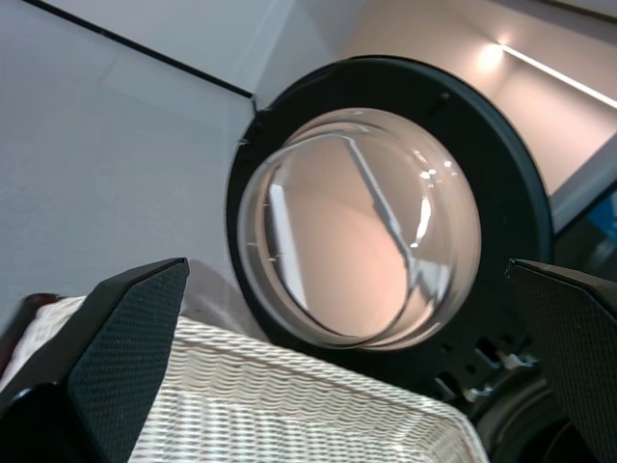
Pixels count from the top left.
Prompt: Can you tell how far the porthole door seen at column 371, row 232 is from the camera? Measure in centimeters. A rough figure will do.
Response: 41 cm

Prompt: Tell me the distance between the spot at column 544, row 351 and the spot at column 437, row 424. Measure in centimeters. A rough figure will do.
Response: 34 cm

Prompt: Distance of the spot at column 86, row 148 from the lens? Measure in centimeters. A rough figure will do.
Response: 91 cm

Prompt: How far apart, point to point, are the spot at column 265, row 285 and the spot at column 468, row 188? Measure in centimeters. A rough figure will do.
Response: 25 cm

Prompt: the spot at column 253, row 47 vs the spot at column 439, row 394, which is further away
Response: the spot at column 253, row 47

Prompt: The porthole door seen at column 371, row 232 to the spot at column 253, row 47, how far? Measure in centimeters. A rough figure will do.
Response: 138 cm

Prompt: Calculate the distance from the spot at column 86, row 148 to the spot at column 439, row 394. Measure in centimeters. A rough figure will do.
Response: 92 cm

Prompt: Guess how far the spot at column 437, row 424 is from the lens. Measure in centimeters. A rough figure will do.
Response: 38 cm

